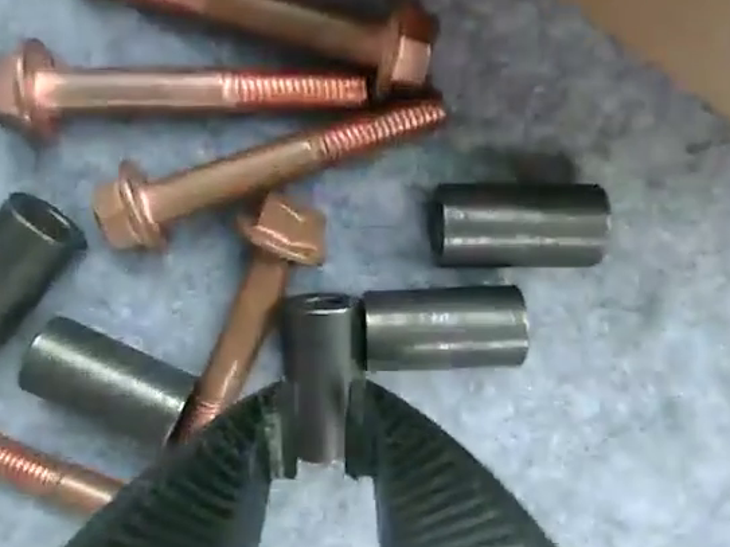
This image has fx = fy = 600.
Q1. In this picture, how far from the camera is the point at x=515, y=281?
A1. 0.134 m

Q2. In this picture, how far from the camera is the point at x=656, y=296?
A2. 0.134 m

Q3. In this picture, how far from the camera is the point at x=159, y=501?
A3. 0.090 m

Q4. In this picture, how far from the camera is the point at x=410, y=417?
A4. 0.112 m

